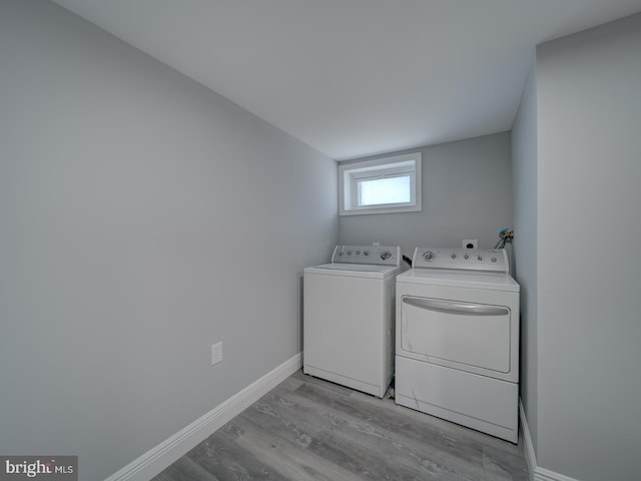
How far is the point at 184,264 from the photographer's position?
135 cm

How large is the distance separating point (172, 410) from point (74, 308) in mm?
723

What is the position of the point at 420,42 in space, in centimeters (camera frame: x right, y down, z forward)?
(45, -90, 113)

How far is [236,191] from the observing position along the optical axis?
1654 mm

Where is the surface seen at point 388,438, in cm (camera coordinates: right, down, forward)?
(39, 113, 143)

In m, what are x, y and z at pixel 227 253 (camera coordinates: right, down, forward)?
(-0.59, 0.08, 1.59)

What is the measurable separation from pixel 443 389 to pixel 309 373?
1.03 m

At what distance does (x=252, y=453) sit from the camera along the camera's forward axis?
133cm

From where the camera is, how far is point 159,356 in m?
1.25

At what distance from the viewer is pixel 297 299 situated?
7.27 ft

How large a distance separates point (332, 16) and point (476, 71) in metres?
0.85

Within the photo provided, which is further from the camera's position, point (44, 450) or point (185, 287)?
point (185, 287)

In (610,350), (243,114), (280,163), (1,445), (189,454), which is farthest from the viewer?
(280,163)

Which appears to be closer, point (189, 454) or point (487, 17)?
point (487, 17)

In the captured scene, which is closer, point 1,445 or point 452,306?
point 1,445

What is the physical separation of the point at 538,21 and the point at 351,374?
2.21m

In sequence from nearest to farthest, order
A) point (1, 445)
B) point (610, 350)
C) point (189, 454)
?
point (1, 445) < point (610, 350) < point (189, 454)

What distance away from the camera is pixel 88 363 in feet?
3.31

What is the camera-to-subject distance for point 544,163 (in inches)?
42.9

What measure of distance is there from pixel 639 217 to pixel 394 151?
1.81m

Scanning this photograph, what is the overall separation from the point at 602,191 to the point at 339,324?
5.30 ft

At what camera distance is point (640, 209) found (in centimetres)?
96

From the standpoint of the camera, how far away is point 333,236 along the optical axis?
2.76m
